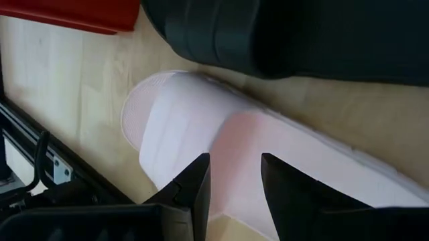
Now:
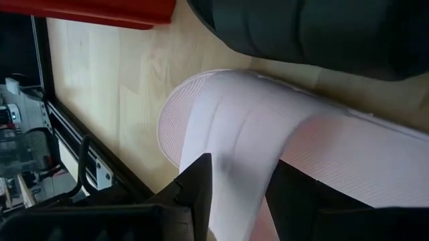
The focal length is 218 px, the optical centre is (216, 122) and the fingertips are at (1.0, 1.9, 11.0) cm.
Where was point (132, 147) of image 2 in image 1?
[92, 144]
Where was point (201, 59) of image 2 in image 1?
[159, 61]
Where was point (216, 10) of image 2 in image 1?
[168, 22]
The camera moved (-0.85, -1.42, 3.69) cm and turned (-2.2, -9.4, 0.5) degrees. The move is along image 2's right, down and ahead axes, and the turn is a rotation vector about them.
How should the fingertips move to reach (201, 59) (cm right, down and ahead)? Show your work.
Same point in image 1: (159, 61)
Lens distortion: small
Without the rotation = (159, 61) rotated by (2.2, 9.4, -0.5) degrees = (195, 54)
Disparity in x = 195 - 201 = -6 px, too small to triangulate
Depth ≈ 17.1 cm
Right of the camera = (x - centre x) · depth / focal length = (201 - 216) · 17.1 / 218 = -1.2 cm
Down from the camera = (y - centre y) · depth / focal length = (59 - 122) · 17.1 / 218 = -4.9 cm
From the fingertips = (right, down, depth) - fingertips = (-1.2, -4.9, 17.1) - (1.0, 1.9, 11.0) = (-2.2, -6.8, 6.1) cm
Between the fingers? no
